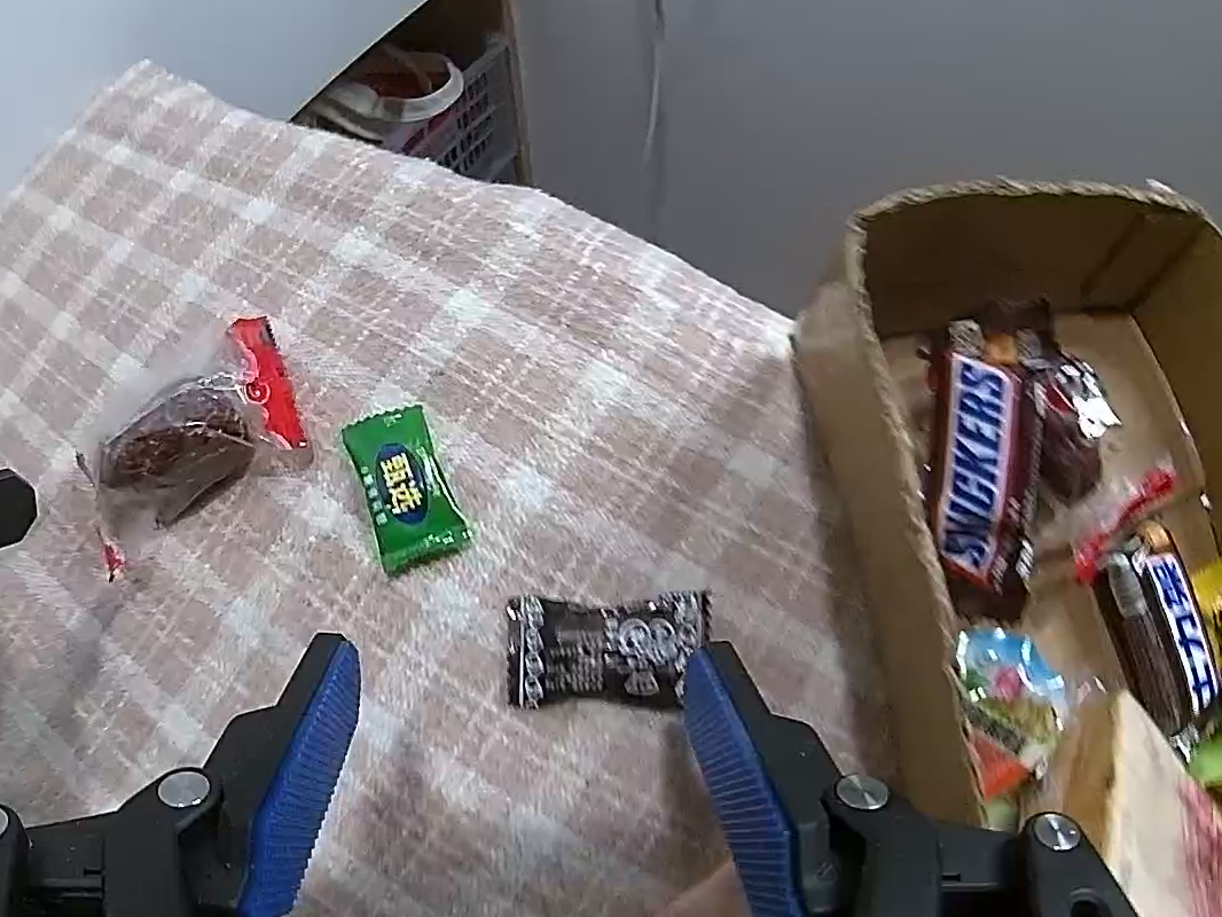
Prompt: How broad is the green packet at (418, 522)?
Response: 0.9 inches.

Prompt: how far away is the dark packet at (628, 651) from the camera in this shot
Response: 6.4 inches.

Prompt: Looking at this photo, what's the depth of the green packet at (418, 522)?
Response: 7.3 inches.

